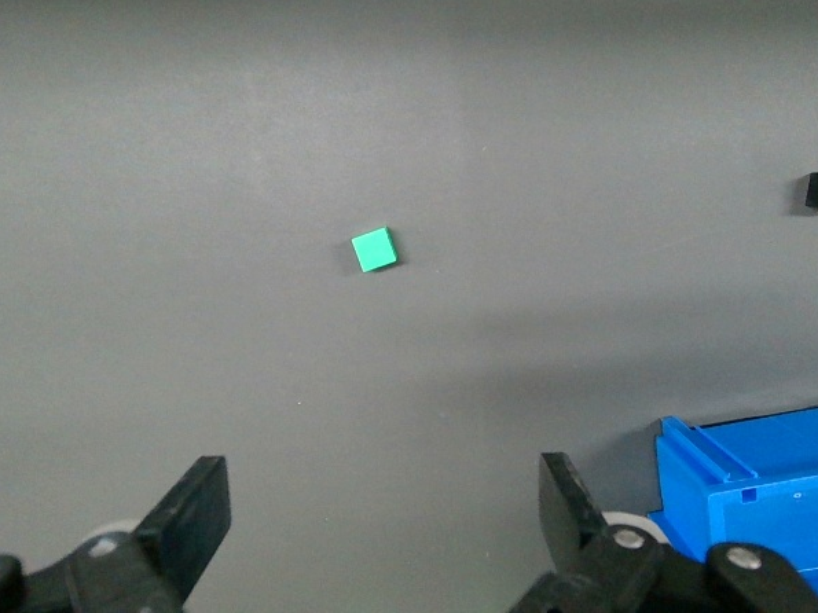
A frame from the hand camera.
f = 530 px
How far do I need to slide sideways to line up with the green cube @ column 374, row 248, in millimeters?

35 millimetres to the left

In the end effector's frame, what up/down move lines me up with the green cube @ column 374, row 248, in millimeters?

70 millimetres up

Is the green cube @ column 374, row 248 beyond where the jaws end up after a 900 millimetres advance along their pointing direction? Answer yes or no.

no

